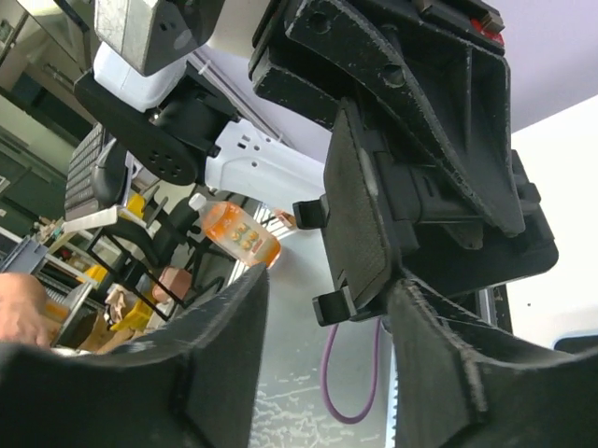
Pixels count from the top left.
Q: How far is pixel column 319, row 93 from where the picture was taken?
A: About 16.7 cm.
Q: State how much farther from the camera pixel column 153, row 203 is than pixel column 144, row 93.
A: About 298.9 cm.
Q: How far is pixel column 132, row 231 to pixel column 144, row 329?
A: About 69.6 cm.
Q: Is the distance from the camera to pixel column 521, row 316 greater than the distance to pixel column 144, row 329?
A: No.
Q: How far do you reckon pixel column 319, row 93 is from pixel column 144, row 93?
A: About 23.5 cm.
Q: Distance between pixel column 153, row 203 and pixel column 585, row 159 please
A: About 324.4 cm.
